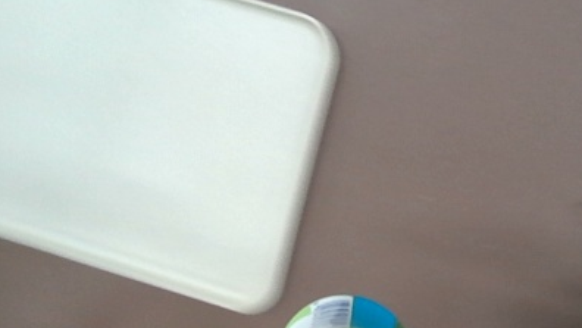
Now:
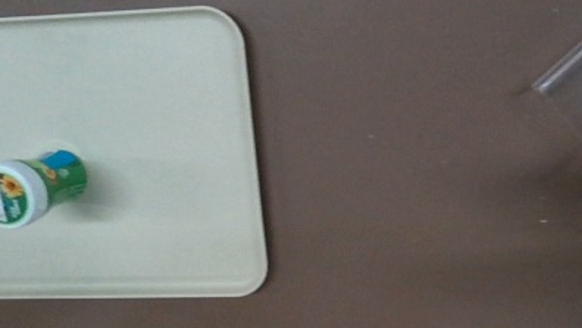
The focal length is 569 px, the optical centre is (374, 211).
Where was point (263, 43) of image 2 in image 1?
[353, 72]
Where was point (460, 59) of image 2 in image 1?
[540, 155]
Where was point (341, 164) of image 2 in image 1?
[387, 215]
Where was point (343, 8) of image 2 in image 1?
[444, 65]
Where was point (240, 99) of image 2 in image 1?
[309, 117]
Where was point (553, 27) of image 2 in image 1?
out of view
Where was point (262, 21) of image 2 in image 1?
[359, 50]
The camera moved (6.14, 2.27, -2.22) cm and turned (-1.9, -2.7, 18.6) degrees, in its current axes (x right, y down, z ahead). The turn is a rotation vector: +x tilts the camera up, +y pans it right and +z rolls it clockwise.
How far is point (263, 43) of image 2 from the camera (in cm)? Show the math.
Same point in image 1: (353, 72)
Lens distortion: small
Corrected for the turn = (353, 72) rotated by (1.9, 2.7, -18.6) degrees = (333, 62)
Shift in x = 333 - 263 = 70 px
Pixels from centre = 333 - 374 = -41 px
Depth = (focal length · move right - pixels from centre · move ahead) / shift = (569 · 6.14 - (-41) · (-2.22)) / 70 = (3493.66 - 91.02) / 70 = 3402.64 / 70 = 48.6 cm
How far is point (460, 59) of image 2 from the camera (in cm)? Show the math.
Same point in image 1: (540, 155)
Lens distortion: small
Corrected for the turn = (540, 155) rotated by (1.9, 2.7, -18.6) degrees = (540, 80)
Shift in x = 540 - 460 = 80 px
Pixels from centre = 540 - 374 = 166 px
Depth = (focal length · move right - pixels from centre · move ahead) / shift = (569 · 6.14 - 166 · (-2.22)) / 80 = (3493.66 - (-368.52)) / 80 = 3862.18 / 80 = 48.3 cm
